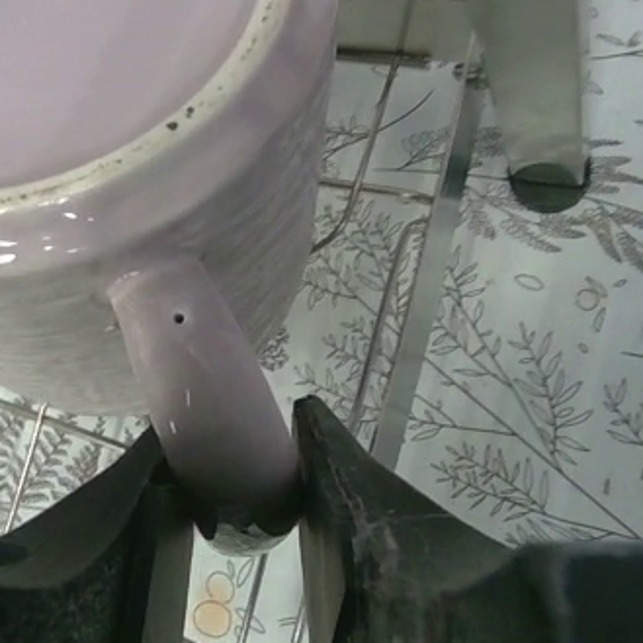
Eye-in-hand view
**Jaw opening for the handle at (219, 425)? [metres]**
0.017 metres

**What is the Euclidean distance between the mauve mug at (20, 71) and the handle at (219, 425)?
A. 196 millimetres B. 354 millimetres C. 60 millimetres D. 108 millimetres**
C

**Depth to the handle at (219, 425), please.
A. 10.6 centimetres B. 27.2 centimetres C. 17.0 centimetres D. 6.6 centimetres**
A

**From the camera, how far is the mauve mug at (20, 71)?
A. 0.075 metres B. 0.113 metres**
B

